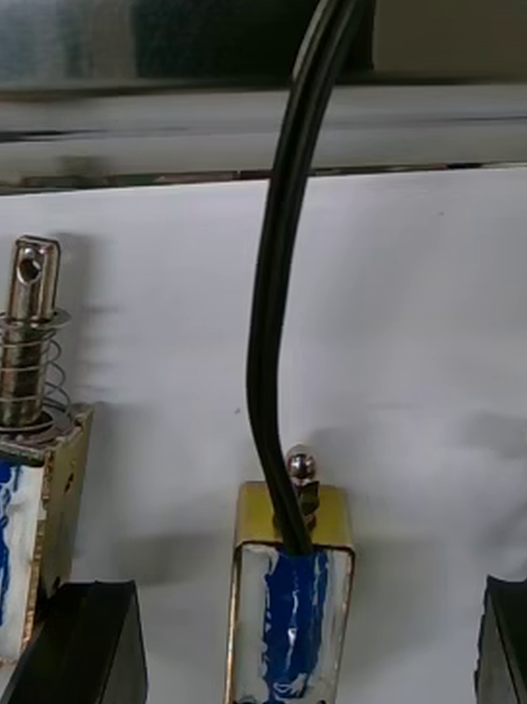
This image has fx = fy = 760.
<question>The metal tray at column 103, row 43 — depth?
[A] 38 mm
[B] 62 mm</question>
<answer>B</answer>
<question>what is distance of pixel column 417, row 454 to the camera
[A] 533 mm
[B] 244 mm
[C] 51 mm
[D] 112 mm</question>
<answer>D</answer>
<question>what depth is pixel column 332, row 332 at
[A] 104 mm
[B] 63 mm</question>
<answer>A</answer>
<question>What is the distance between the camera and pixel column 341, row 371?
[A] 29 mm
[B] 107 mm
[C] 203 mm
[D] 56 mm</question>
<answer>B</answer>
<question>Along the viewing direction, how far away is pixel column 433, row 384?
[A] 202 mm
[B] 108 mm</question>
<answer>B</answer>
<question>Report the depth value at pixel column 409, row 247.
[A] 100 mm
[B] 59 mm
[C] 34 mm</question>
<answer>A</answer>
